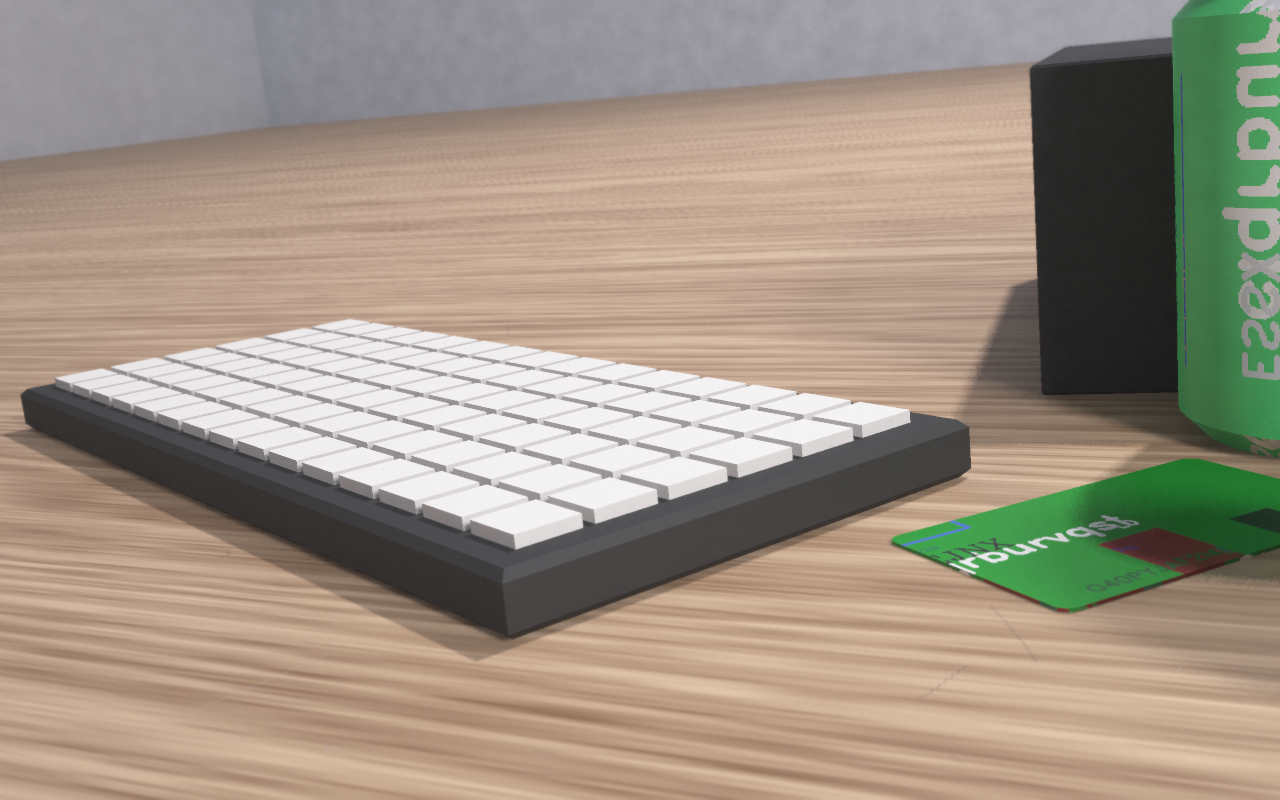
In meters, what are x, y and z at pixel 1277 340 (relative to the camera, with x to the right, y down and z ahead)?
(0.141, -0.013, 0.332)

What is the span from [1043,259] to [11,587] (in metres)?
0.28

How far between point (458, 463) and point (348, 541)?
1.31 inches

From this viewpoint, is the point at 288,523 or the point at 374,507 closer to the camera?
the point at 374,507

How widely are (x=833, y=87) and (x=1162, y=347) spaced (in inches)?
116.78

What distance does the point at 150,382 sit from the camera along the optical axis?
1.612 feet

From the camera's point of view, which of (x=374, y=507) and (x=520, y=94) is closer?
(x=374, y=507)

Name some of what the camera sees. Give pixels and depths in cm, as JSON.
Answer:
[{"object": "card", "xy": [1112, 534], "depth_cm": 30.2}]

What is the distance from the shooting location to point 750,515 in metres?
0.31

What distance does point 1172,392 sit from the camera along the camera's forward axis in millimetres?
412

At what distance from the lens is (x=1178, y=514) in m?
0.31

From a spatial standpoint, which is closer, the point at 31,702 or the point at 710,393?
the point at 31,702

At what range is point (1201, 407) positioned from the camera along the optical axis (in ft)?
1.17

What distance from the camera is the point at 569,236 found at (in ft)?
3.05

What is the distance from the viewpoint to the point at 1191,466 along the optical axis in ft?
1.12

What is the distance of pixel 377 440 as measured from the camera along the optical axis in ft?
1.23

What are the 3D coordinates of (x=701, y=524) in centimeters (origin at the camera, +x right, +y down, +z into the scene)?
(1.2, 2.5, 30.3)

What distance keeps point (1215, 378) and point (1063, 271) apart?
0.07 m
